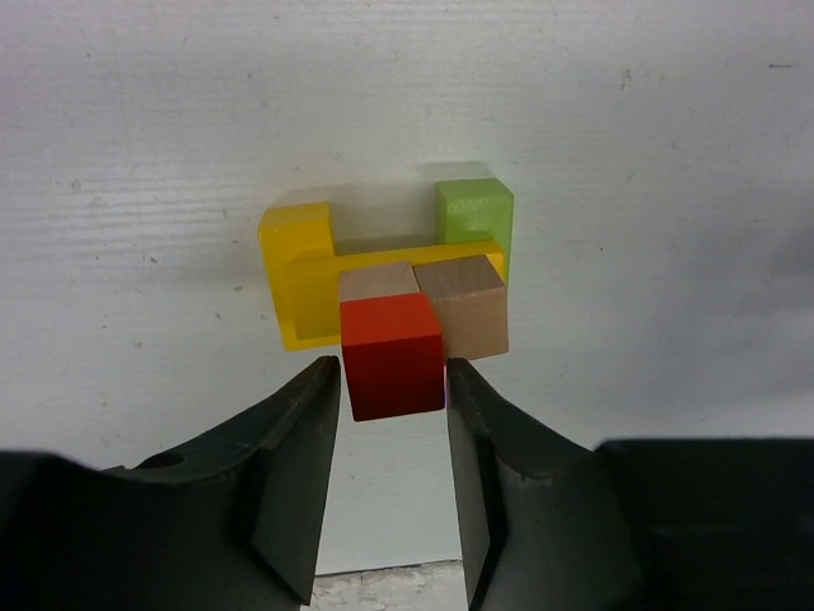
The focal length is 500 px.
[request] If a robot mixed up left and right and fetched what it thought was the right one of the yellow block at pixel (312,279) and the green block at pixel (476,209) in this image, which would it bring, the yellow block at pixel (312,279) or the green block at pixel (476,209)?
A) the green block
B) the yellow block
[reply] B
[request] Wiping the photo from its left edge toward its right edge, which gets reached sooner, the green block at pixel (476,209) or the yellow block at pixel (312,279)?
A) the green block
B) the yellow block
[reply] B
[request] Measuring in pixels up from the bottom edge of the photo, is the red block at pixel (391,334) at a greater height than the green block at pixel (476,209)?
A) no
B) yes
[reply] A
